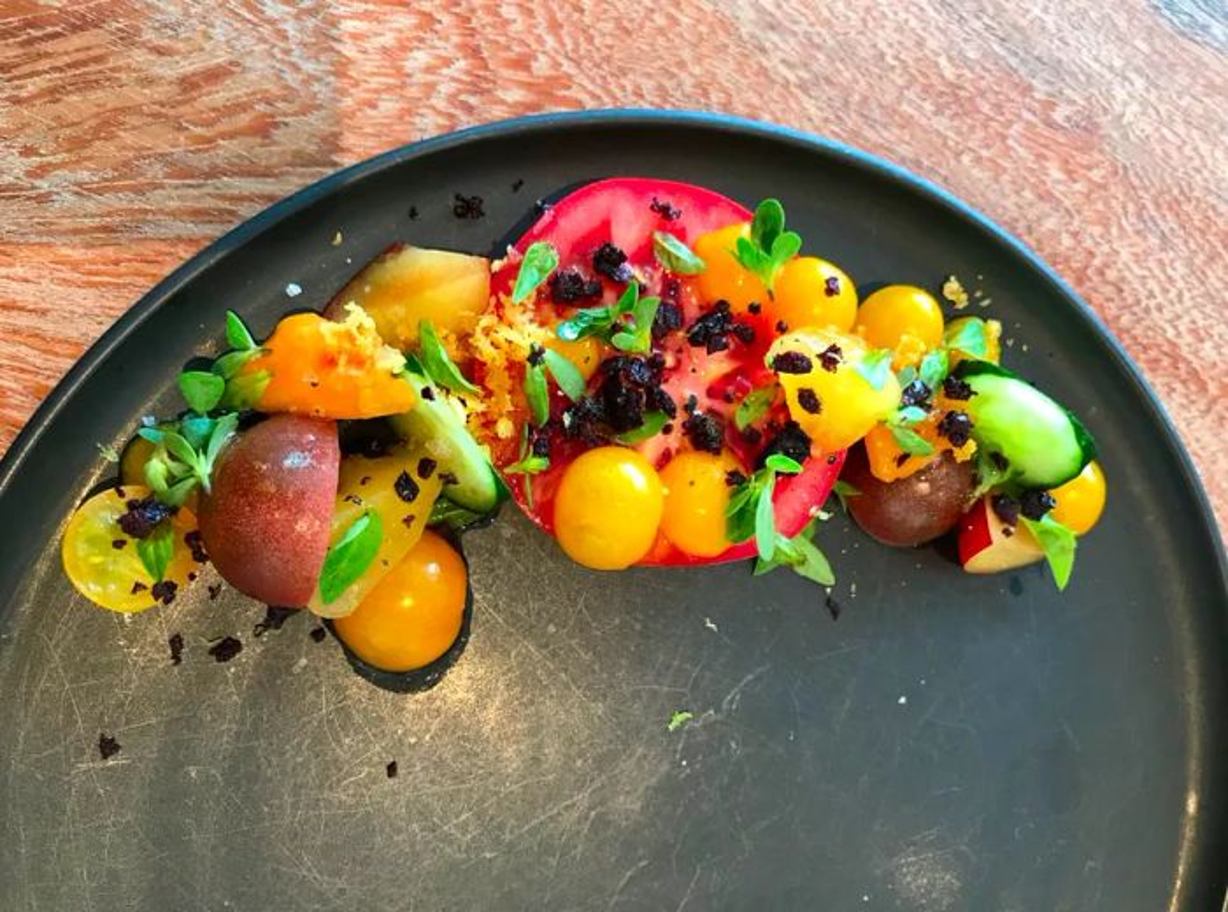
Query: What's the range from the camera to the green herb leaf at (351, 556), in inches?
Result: It's about 12.0 in away.
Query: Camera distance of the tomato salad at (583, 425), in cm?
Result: That's 32.0 cm.
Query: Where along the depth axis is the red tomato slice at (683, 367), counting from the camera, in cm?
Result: The red tomato slice at (683, 367) sits about 32.5 cm away.
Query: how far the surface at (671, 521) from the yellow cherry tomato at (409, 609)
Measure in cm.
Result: That's roughly 5.5 cm.
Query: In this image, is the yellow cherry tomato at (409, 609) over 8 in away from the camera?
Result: yes
